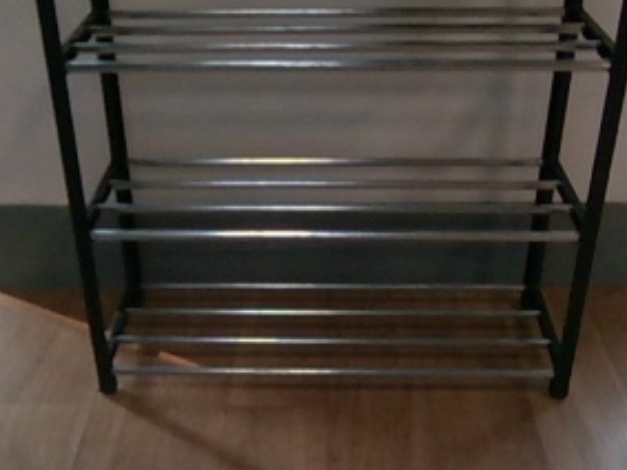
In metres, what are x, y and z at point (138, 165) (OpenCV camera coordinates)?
(-0.210, -0.082, 1.071)

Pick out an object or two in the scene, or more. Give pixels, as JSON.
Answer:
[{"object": "shoe rack", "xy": [344, 202]}]

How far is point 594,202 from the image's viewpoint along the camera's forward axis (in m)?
0.850

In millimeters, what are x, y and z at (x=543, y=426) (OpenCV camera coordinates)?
(239, 199, 904)

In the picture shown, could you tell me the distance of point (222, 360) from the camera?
101.2 cm

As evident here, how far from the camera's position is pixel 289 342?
39.79 inches

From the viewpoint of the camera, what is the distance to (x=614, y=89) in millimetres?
793

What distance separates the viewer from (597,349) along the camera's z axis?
3.382ft

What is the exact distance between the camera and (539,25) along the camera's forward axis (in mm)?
964

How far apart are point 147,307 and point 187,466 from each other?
304 mm

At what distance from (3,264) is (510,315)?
25.94 inches

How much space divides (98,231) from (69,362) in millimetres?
158

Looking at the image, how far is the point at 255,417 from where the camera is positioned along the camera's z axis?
91.6cm

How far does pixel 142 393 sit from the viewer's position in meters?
0.951
